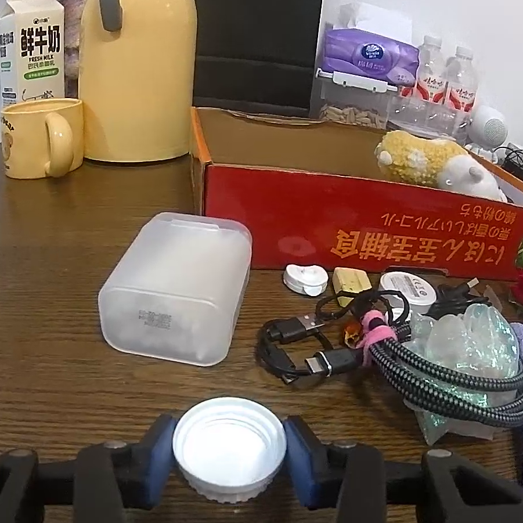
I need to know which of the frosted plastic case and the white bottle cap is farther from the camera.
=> The frosted plastic case
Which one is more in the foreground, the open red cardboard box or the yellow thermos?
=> The open red cardboard box
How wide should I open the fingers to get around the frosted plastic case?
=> 6 cm
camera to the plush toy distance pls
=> 37 cm
